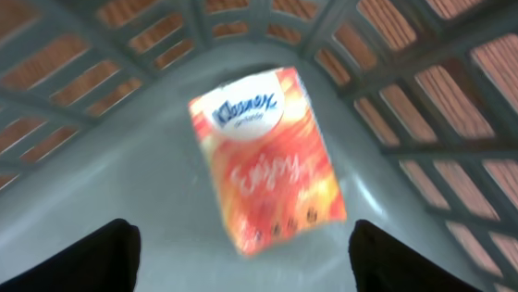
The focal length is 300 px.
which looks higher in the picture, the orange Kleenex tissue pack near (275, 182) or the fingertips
the orange Kleenex tissue pack near (275, 182)
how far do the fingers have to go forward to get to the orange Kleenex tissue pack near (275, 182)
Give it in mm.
approximately 39 mm
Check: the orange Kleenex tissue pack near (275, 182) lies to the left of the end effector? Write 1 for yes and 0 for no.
0
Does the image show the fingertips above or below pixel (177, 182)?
below
